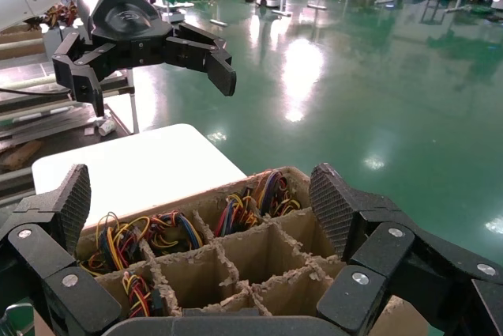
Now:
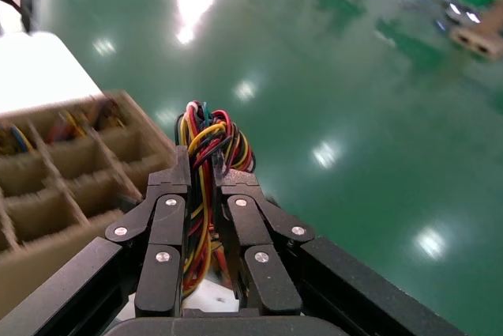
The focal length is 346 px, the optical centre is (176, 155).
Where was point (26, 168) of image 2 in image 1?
[196, 267]
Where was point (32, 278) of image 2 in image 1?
out of view
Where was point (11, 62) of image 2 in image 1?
[152, 154]
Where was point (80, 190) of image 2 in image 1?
[270, 294]
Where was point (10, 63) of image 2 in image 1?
[151, 156]
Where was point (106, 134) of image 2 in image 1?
[283, 218]
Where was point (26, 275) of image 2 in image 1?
out of view
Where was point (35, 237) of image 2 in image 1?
out of view
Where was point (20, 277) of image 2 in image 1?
out of view
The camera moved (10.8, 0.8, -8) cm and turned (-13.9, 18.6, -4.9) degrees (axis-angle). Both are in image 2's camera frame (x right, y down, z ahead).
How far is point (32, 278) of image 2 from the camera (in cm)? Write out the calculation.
Match in image 1: out of view, so can't triangulate
Depth by eye ≈ 44.6 cm
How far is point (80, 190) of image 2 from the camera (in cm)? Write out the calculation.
Match in image 1: (270, 294)
Lens distortion: small
Without the rotation = (270, 294) rotated by (13.9, -18.6, 4.9) degrees = (145, 203)
Disparity in x = 145 - 80 = 65 px
Pixels from centre = 145 - 176 = -31 px
Depth = (focal length * move right - pixels from centre * move ahead) / disparity = (346 * 10.8 - (-31) * (-8)) / 65 = (3736.8 - 248) / 65 = 3488.8 / 65 = 53.7 cm
